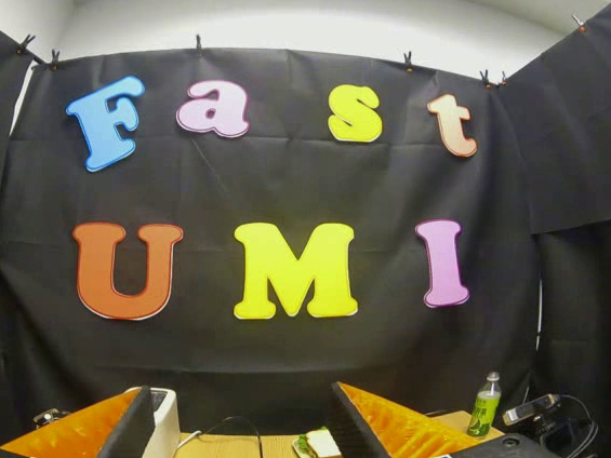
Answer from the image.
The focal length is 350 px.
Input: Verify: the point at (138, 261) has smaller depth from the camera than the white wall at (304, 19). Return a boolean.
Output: True
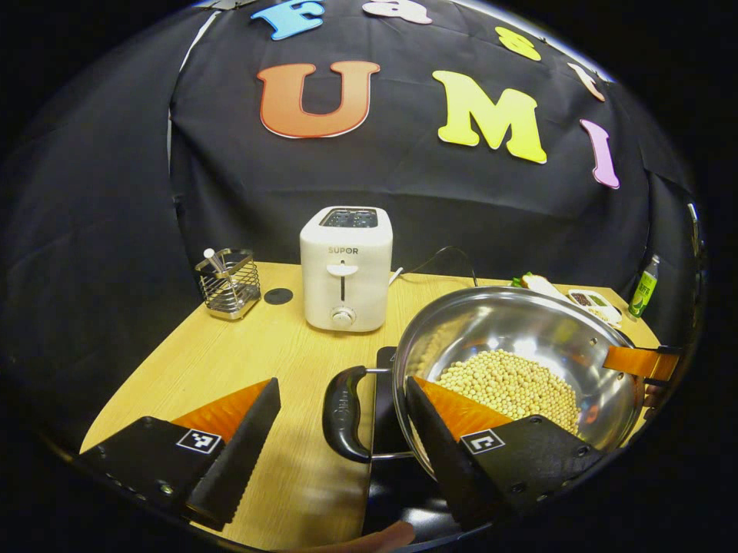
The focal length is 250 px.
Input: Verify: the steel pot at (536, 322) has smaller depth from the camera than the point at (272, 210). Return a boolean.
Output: True
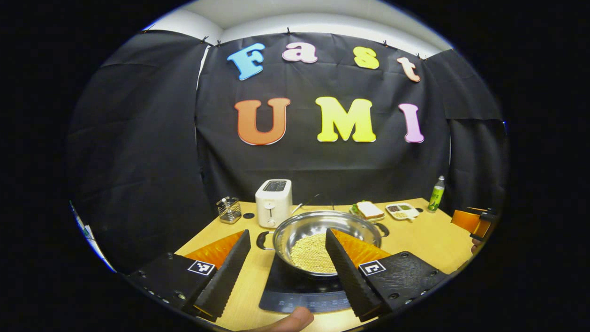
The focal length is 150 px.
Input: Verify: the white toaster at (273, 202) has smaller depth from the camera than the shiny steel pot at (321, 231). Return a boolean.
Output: False
